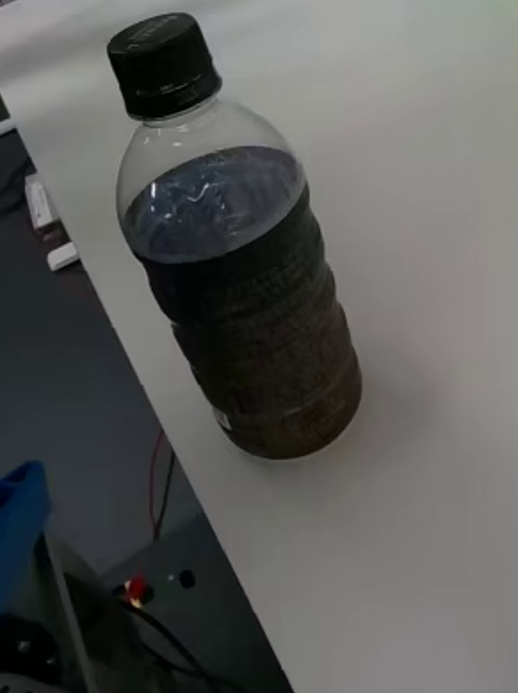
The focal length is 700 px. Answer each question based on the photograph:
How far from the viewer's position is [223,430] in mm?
317

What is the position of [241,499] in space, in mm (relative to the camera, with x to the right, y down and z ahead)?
(-7, 64, 305)

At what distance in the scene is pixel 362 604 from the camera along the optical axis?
0.260 meters

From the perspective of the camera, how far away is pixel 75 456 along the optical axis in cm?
145.0

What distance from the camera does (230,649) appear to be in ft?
2.934

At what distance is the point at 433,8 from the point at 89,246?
386mm

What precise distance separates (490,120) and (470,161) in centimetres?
4.8

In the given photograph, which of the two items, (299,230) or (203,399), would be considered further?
(203,399)

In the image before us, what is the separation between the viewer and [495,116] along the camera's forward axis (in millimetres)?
453

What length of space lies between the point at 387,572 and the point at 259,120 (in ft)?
0.557

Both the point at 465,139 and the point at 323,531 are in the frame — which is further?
the point at 465,139

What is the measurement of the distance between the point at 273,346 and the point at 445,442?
0.296 ft

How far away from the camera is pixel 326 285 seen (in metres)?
0.269

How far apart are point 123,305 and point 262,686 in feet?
1.989

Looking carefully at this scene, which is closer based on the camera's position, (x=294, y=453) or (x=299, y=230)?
(x=299, y=230)

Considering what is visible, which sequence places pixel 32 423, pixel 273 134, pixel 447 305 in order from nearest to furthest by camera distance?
pixel 273 134 < pixel 447 305 < pixel 32 423

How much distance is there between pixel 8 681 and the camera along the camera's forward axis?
0.466m

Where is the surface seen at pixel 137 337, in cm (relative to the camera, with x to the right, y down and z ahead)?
(-6.7, -0.6, 39.7)

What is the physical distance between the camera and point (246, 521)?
0.296 metres

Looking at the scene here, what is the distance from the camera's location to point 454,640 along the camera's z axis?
0.793 feet

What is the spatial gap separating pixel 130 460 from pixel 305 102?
994 millimetres

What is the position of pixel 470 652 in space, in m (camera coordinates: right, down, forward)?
(0.070, 0.101, 0.238)

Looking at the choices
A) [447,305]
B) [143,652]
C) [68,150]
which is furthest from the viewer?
[143,652]
